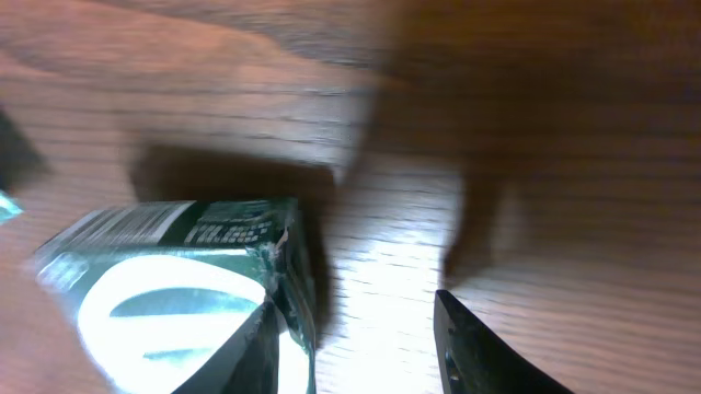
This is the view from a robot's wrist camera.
Q: how far left or right do the fingers have to go to be in line with the small barcode
Report lengths in cm. Roughly is fine. Number only. Positive means right.
A: -6
Q: How far to go forward till I'm level with the small barcode, in cm? Roughly is fine. Number only.
A: 1
